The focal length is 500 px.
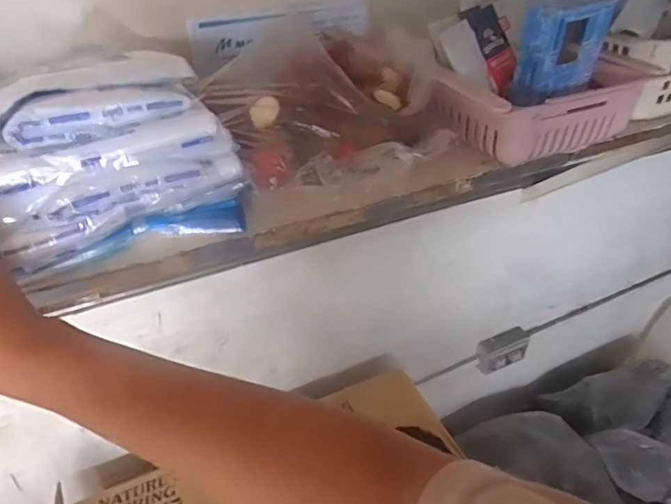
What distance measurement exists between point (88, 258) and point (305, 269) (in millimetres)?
521

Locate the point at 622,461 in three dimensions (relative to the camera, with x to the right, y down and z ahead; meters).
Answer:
(0.668, 0.488, 1.199)

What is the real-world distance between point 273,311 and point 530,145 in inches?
21.19

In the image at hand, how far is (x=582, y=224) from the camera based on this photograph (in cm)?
127.5

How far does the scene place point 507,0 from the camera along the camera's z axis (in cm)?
49.3

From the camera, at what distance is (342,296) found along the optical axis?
0.909 meters

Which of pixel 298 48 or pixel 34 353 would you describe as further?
pixel 298 48

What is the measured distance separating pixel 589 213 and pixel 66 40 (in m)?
1.163

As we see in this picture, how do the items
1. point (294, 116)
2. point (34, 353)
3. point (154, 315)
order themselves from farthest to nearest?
point (154, 315), point (294, 116), point (34, 353)

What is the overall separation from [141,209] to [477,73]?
1.133ft

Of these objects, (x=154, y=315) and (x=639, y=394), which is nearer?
(x=154, y=315)

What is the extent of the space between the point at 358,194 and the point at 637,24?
0.470 metres

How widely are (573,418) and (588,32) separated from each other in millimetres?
1121

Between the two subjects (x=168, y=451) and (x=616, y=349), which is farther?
(x=616, y=349)

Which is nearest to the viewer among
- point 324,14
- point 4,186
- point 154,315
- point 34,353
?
point 34,353

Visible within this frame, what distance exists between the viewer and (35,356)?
0.838 feet

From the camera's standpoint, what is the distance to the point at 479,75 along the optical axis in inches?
19.38

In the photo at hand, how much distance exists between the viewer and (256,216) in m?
0.379

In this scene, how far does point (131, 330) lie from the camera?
736 millimetres

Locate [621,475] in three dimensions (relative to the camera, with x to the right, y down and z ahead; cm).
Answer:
(66.9, 52.3, 120.5)

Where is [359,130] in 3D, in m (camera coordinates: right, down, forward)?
(0.020, -0.102, 0.418)

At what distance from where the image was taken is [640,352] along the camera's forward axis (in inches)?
52.34

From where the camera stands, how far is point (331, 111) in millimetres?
409
